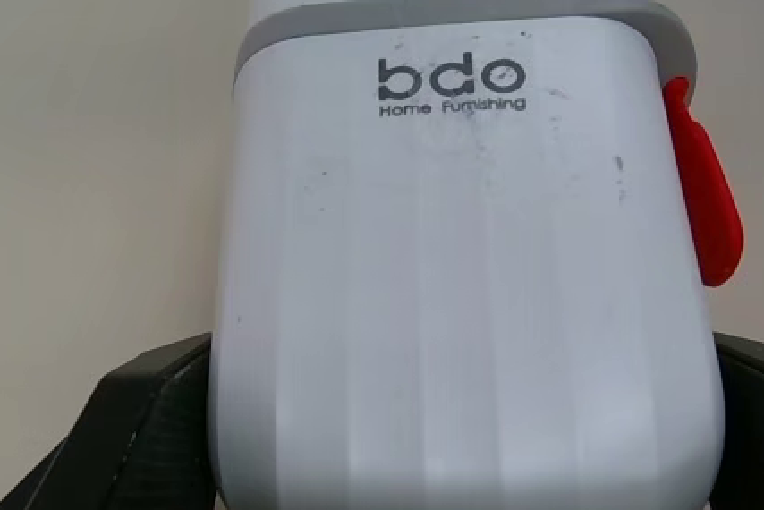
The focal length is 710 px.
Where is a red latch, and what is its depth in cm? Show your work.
Location: (714, 217)
Edges: (684, 78), (727, 279)
Size in the image = √((727 − 684)² + (279 − 78)²) = 206 px
True size ≈ 3.0 cm
Depth = focal length × true size ÷ size in the image = 710 × 3.0 ÷ 206 = 10.3 cm
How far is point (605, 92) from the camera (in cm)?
8.6
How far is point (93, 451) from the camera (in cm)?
6.6
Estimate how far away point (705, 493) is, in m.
0.07
